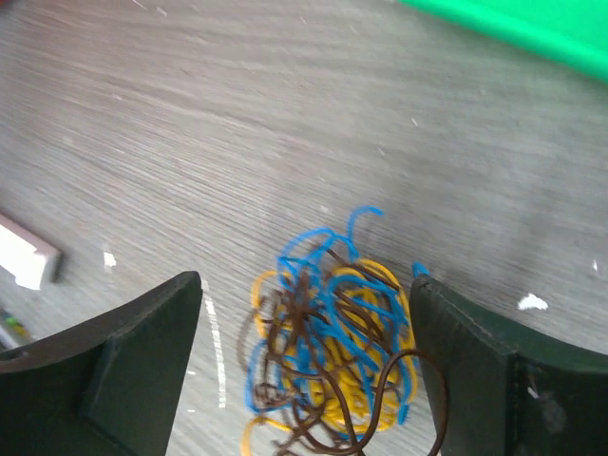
> Based on this photo, what's the distance between the spot at pixel (232,221) and the spot at pixel (148,256)?
A) 0.02 metres B) 0.05 metres C) 0.08 metres D) 0.03 metres
C
> What's the distance between the spot at pixel (389,176) and the spot at pixel (247,108)?
A) 0.05 metres B) 0.10 metres
B
> quick q: the spot at pixel (148,256) farther from cam than the spot at pixel (595,357)?
A) Yes B) No
A
> For the spot at pixel (389,176) and the spot at pixel (247,108), which is farther from the camera?
A) the spot at pixel (247,108) B) the spot at pixel (389,176)
A
> Which of the spot at pixel (92,273) and the spot at pixel (446,151) is at the greater distance from the camera?
A) the spot at pixel (446,151) B) the spot at pixel (92,273)
B
> Need depth of the spot at pixel (232,221) from the camera.
A) 0.42 metres B) 0.15 metres C) 0.71 metres D) 0.25 metres
D
